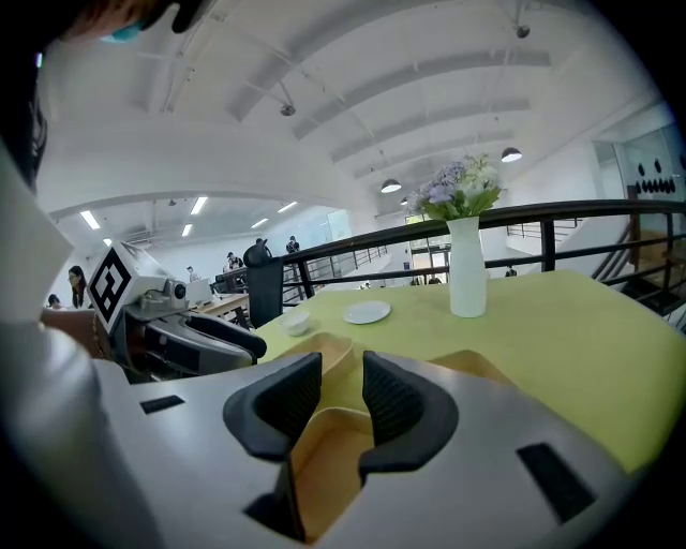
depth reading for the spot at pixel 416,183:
509.3 cm
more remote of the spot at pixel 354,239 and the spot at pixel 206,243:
the spot at pixel 206,243
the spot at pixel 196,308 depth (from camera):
117.5 cm
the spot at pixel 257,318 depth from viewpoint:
112.6 cm
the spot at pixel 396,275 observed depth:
83.0 cm
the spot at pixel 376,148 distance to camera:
382.8 cm
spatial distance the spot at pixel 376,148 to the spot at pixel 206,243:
550.6 cm
